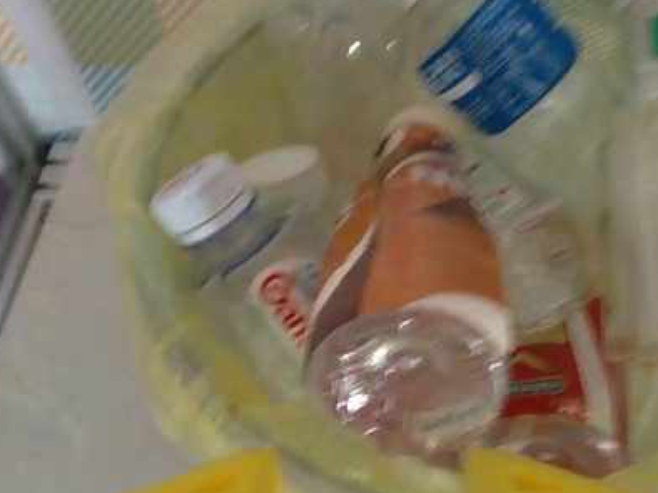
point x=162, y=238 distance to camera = 9 in.
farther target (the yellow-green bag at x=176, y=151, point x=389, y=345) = The yellow-green bag at x=176, y=151.
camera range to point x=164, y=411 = 8 in.
